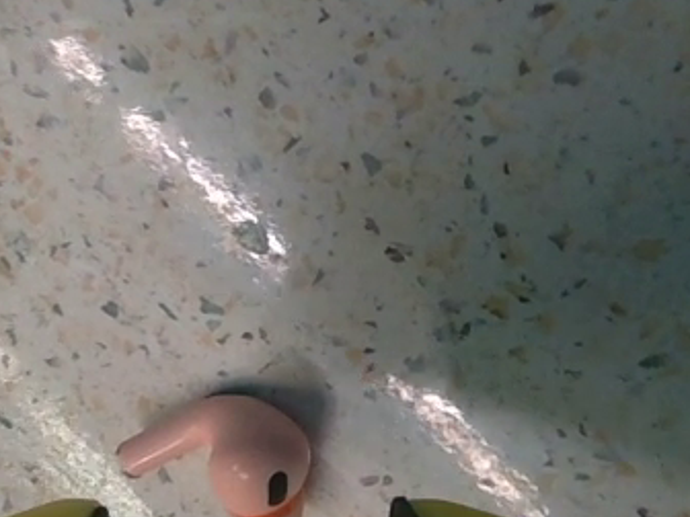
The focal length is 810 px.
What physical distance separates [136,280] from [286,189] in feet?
0.097

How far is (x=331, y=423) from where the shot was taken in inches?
4.73

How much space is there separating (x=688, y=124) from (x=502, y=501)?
0.056 m

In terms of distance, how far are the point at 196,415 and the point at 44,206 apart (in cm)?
4.1

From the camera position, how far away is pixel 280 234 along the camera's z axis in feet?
0.371

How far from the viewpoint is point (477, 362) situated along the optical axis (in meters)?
0.111

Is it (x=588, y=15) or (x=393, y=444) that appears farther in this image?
(x=393, y=444)

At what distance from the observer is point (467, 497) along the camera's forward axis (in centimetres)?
11.8

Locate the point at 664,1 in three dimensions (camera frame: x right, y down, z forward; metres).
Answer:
(0.035, -0.028, 0.092)

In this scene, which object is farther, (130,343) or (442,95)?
(130,343)

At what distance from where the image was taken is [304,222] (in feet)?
0.366

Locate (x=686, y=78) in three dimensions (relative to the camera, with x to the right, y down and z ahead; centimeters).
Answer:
(3.8, -2.0, 9.4)

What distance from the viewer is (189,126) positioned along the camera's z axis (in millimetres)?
112

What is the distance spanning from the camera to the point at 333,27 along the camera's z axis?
102mm

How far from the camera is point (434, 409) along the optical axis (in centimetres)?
11.5

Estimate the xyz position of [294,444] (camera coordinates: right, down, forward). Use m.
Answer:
(-0.007, 0.026, 0.114)

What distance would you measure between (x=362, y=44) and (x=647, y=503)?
0.070 m

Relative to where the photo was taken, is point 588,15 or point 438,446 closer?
point 588,15

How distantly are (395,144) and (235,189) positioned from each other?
0.024 meters

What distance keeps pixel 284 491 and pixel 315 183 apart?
0.043 meters

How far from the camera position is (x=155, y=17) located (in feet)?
0.355
